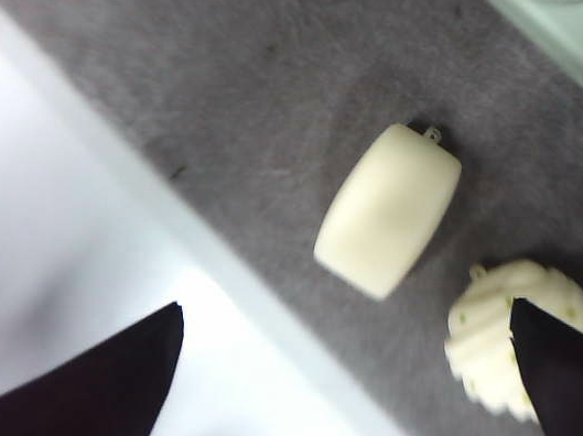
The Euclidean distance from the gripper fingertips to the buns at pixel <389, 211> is 5.8 centimetres.
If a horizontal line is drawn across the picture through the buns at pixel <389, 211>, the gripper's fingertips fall below it.
